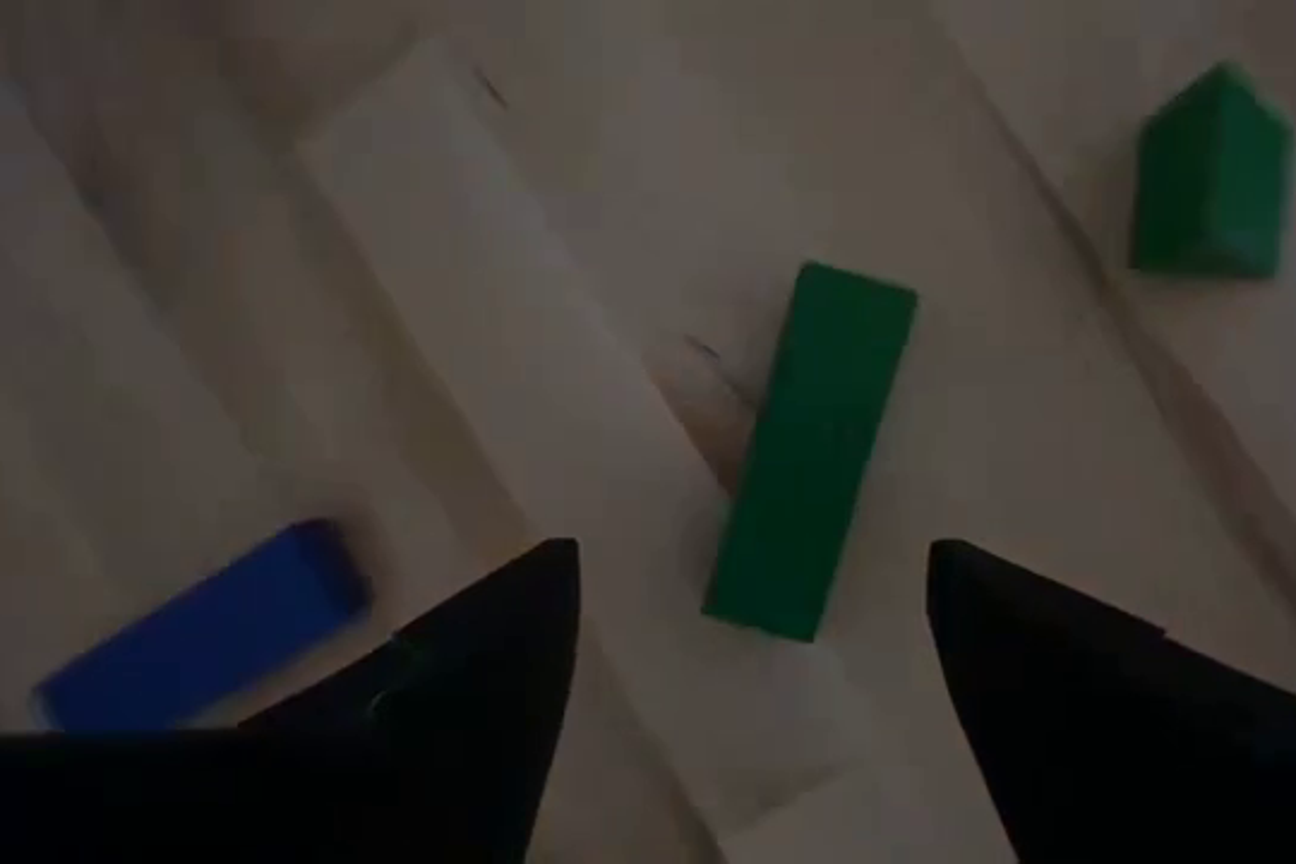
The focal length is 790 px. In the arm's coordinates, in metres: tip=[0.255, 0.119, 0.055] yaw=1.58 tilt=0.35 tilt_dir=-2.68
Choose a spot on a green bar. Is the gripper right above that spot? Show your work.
Green bar: pixel (807, 450)
Going straight down, the gripper lands at: (777, 516)
Offset right in the image ≈ 0.006 m
Offset up in the image ≈ 0.014 m
Image right, in the arm's axes = (cos(yaw), sin(yaw)) = (cos(1.58), sin(1.58)) = (-0.009, 1.000)
Image up, in the arm's axes = (-sin(yaw), cos(yaw)) = (-1.000, -0.009)
Move = offset right × image right + offset up × image up = 0.006 × (-0.009, 1.000) + 0.014 × (-1.000, -0.009) = (-0.014, 0.006) m
Goal = tip + move = (0.255, 0.119) + (-0.014, 0.006) = (0.241, 0.125) m
Length of the move = √((-0.014)² + 0.006²) = 0.015 m
Lined up (within 0.02 m)? 0.015 < 0.02, so yes
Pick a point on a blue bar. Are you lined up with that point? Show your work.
Blue bar: pixel (207, 627)
Going straight down, the gripper lands at: (777, 516)
Offset right in the image ≈ -0.127 m
Offset up in the image ≈ -0.028 m
Image right, in the arm's axes = (cos(yaw), sin(yaw)) = (cos(1.58), sin(1.58)) = (-0.009, 1.000)
Image up, in the arm's axes = (-sin(yaw), cos(yaw)) = (-1.000, -0.009)
Move = offset right × image right + offset up × image up = -0.127 × (-0.009, 1.000) + (-0.028) × (-1.000, -0.009) = (0.029, -0.127) m
Goal = tip + move = (0.255, 0.119) + (0.029, -0.127) = (0.284, -0.008) m
Length of the move = √(0.029² + (-0.127)²) = 0.130 m
Lined up (within 0.02 m)? 0.130 ≥ 0.02, so no
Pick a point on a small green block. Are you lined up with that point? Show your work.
Small green block: pixel (1210, 166)
Going straight down, the gripper lands at: (777, 516)
Offset right in the image ≈ 0.081 m
Offset up in the image ≈ 0.068 m
Image right, in the arm's axes = (cos(yaw), sin(yaw)) = (cos(1.58), sin(1.58)) = (-0.009, 1.000)
Image up, in the arm's axes = (-sin(yaw), cos(yaw)) = (-1.000, -0.009)
Move = offset right × image right + offset up × image up = 0.081 × (-0.009, 1.000) + 0.068 × (-1.000, -0.009) = (-0.069, 0.080) m
Goal = tip + move = (0.255, 0.119) + (-0.069, 0.080) = (0.186, 0.199) m
Length of the move = √((-0.069)² + 0.080²) = 0.106 m
Lined up (within 0.02 m)? 0.106 ≥ 0.02, so no
